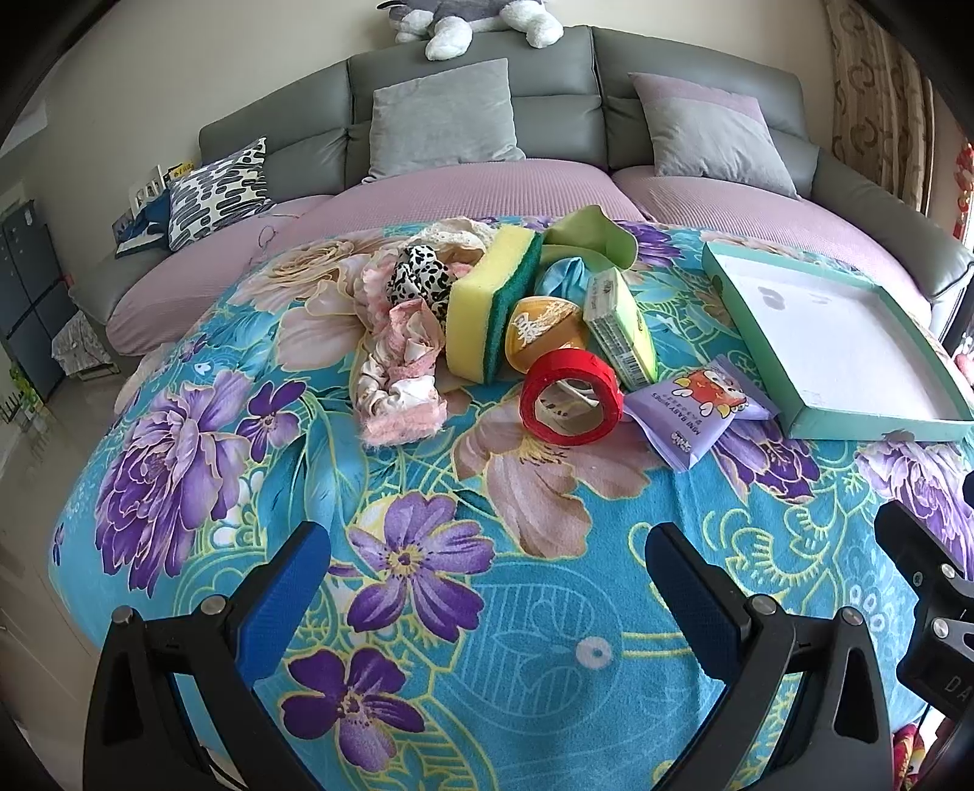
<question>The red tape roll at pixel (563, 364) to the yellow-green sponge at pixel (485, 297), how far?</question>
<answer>0.053 m</answer>
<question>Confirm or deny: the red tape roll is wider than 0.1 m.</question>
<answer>no</answer>
